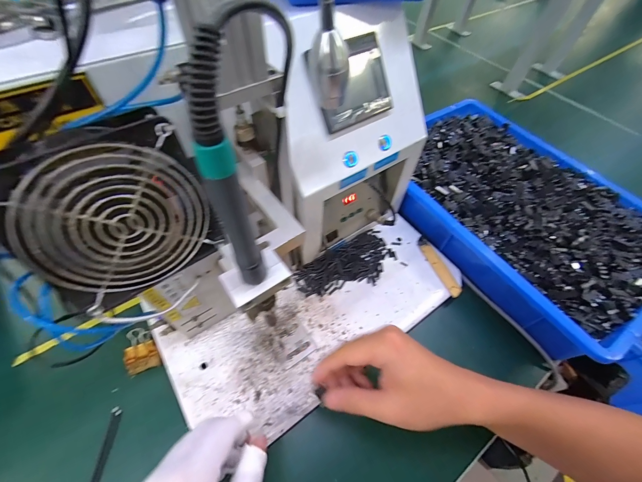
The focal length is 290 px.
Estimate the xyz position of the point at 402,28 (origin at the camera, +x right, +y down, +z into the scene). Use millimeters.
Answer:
(90, -236, 316)

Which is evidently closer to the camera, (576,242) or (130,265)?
(130,265)

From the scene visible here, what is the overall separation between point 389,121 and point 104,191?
0.28 m

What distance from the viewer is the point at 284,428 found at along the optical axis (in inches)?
12.07

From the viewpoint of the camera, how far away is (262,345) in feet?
1.16

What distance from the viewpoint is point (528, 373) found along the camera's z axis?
36.8 cm

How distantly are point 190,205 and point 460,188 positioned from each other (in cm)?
41.6

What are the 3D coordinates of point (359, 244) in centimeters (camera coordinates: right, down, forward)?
(6.0, 0.5, 44.2)

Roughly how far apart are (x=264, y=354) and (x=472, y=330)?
28.4cm

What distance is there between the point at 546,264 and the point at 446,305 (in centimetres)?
13.4

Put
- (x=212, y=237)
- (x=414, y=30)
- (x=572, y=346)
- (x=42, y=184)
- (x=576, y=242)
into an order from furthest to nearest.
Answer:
(x=414, y=30)
(x=576, y=242)
(x=572, y=346)
(x=212, y=237)
(x=42, y=184)

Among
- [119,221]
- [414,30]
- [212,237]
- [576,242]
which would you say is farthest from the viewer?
[414,30]

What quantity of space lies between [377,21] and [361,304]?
1.120ft

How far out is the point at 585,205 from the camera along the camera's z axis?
16.97 inches

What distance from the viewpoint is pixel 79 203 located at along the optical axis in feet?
0.60

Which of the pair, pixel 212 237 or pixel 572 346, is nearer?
pixel 212 237

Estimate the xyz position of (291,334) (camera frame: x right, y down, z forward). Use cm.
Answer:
(-3.8, 11.8, 36.0)

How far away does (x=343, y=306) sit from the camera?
38.7 cm

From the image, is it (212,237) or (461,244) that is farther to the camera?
(461,244)

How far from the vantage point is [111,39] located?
0.22m

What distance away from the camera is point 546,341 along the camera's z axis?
0.35 m

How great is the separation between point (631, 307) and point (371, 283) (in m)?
0.30

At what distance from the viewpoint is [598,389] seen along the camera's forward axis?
64.6 centimetres
